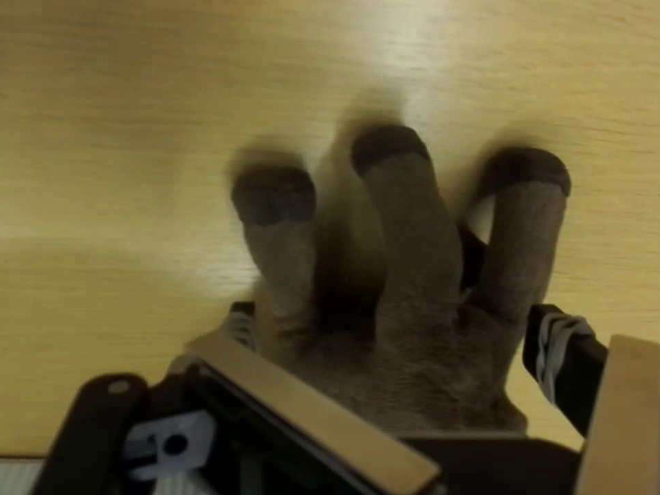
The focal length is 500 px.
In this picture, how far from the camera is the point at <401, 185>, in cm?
19.2 cm

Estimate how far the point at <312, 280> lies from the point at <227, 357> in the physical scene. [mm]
99 mm

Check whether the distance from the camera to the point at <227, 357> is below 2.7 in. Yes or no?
no

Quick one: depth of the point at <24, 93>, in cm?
17.4 cm

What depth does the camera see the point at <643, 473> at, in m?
0.077 m

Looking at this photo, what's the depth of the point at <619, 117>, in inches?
8.7 in

